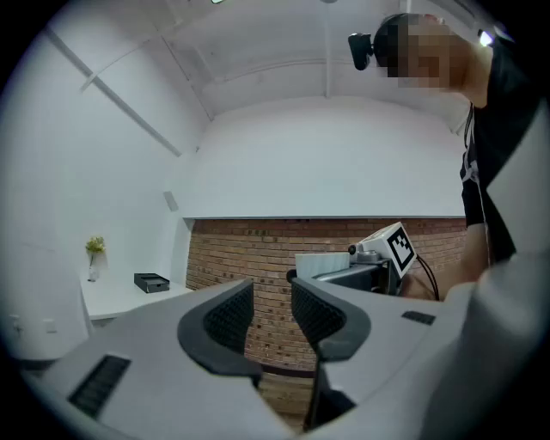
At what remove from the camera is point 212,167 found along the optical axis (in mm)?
1240

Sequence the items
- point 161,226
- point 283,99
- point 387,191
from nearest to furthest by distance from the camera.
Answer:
1. point 387,191
2. point 161,226
3. point 283,99

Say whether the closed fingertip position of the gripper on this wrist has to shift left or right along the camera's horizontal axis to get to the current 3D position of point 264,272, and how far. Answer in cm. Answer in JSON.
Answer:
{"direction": "left", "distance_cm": 9.4}

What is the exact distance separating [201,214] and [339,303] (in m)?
1.279

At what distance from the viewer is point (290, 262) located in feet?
3.213

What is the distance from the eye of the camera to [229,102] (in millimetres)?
1398

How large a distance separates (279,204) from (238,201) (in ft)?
1.159

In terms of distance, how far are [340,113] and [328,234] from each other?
4.316ft

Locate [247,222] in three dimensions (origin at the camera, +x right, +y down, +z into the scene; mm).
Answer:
(-251, 28, 1151)

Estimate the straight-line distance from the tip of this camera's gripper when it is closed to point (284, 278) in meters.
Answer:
0.941

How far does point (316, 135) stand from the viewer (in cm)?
107.7

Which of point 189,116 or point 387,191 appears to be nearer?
point 387,191

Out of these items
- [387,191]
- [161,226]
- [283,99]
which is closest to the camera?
[387,191]

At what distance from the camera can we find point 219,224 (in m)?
1.208

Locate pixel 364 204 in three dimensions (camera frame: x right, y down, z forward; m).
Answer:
(0.658, -0.110, 0.838)

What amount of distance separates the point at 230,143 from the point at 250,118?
0.444 meters

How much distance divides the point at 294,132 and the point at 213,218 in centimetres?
114.1

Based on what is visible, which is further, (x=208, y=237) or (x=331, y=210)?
(x=208, y=237)

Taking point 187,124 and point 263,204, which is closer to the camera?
point 263,204

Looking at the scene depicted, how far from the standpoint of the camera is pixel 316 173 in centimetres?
97.8

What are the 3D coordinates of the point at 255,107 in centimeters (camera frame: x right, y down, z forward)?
(-25.5, -147.4, 139.8)

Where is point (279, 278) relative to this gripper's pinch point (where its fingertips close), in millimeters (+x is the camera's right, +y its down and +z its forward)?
(29, 410, 854)

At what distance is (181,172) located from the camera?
3.724 feet

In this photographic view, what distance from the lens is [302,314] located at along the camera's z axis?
9.5 cm

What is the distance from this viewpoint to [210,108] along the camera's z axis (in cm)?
143.1

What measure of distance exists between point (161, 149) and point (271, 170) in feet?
3.784

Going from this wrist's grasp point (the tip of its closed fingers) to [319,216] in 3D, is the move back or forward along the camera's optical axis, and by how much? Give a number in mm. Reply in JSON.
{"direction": "forward", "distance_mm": 788}
